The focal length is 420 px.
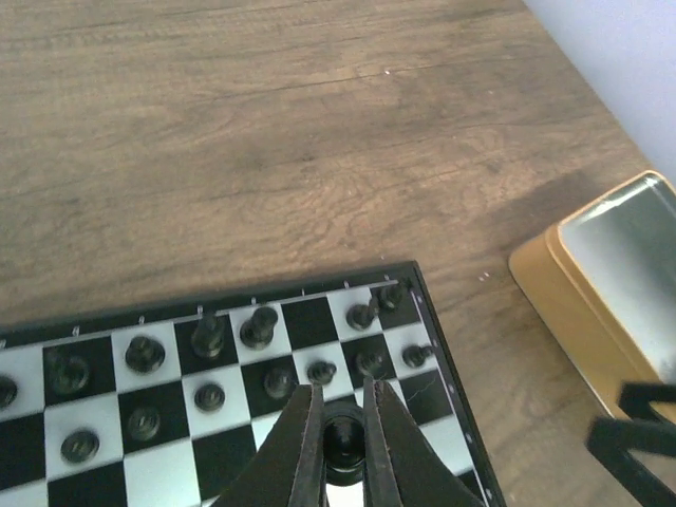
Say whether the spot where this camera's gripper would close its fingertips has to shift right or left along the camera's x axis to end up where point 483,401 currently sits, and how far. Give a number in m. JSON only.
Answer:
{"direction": "right", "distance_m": 0.101}

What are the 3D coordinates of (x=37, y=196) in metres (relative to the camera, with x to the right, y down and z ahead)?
(-0.190, -0.038, 0.256)

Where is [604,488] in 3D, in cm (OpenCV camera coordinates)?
(19.2, 16.9, 29.9)

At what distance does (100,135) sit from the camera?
11.28 inches

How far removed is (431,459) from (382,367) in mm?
210

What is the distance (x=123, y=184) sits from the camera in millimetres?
277

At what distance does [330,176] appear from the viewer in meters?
0.34

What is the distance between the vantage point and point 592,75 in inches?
22.92

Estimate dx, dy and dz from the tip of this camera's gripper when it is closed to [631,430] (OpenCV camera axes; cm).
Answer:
(11.2, 3.3, 6.4)

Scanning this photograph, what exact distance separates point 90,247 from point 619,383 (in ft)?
1.26

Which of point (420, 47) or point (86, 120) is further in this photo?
point (420, 47)

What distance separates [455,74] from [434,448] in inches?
15.02

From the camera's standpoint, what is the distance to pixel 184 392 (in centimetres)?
22.1

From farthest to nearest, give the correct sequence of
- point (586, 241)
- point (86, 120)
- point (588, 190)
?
1. point (588, 190)
2. point (586, 241)
3. point (86, 120)

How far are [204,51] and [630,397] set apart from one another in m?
0.39

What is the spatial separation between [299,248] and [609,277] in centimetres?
31.2

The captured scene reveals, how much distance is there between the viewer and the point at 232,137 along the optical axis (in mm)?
322

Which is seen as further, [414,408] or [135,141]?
[135,141]

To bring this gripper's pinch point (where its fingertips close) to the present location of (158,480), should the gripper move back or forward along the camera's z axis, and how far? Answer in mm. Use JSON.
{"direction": "forward", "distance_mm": 107}

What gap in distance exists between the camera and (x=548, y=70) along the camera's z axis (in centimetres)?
52.0

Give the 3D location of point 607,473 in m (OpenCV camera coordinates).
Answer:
(0.198, 0.161, 0.305)

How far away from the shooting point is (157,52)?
333 mm

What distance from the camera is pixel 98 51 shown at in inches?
12.41

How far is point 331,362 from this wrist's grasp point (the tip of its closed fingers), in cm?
16.2

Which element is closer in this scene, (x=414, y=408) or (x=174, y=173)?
(x=414, y=408)

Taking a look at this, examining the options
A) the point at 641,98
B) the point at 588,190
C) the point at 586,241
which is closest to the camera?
the point at 586,241

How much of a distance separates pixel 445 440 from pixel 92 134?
1.025 feet
